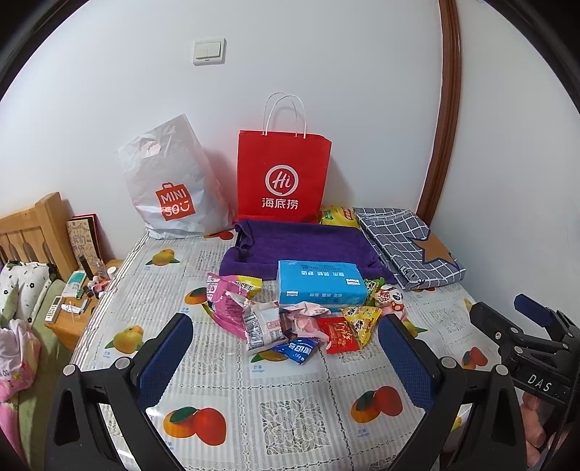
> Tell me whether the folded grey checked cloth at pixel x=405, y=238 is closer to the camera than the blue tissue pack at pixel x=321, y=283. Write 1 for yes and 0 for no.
0
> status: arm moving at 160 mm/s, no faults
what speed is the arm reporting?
160 mm/s
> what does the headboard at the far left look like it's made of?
wood
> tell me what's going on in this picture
two black gripper arms reach over a table with a fruit-patterned cover, which holds a bunch of colourful packets, a couple of shopping bags and some folded fabric.
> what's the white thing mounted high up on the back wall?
switch
